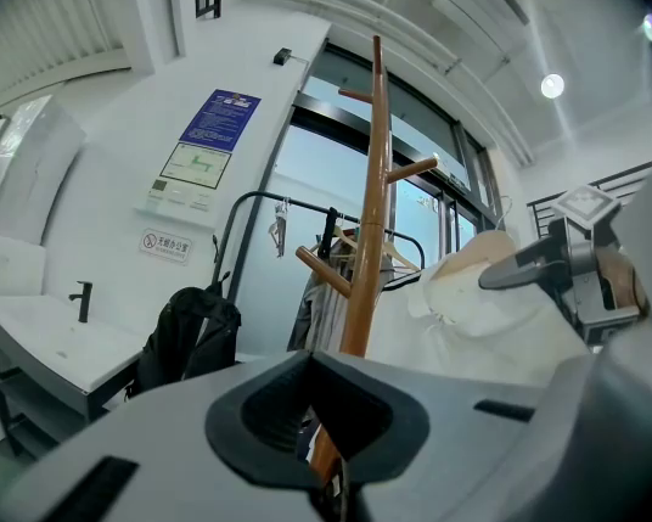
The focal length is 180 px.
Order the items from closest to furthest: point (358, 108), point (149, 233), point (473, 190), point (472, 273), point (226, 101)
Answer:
1. point (472, 273)
2. point (149, 233)
3. point (226, 101)
4. point (358, 108)
5. point (473, 190)

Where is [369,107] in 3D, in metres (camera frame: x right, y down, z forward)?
(0.504, -1.691, 1.676)

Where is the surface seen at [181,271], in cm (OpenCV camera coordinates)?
(-60.6, 4.5, 64.3)

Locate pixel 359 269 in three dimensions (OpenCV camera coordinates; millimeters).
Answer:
(41, 10, 221)

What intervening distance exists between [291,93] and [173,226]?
1.107 m

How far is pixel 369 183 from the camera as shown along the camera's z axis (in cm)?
24.6

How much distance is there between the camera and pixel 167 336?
1.430 ft

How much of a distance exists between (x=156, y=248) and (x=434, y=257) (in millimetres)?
2068

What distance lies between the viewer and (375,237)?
0.228 metres

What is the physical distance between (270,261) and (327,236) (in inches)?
17.53

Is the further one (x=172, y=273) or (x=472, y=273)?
(x=172, y=273)

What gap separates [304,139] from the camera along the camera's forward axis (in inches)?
52.89

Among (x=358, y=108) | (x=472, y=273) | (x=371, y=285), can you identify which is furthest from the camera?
(x=358, y=108)

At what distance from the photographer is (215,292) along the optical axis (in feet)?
2.044

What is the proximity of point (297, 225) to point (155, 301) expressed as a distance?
2.947ft

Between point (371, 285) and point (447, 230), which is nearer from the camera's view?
point (371, 285)

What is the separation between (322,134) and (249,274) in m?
1.303

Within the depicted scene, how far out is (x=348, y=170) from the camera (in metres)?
1.452

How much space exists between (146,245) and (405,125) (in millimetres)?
2689

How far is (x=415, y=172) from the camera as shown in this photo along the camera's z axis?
0.248 m

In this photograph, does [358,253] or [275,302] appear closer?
[358,253]

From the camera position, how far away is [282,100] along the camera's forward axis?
0.890 metres

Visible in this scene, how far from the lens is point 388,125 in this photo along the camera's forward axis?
0.914 ft
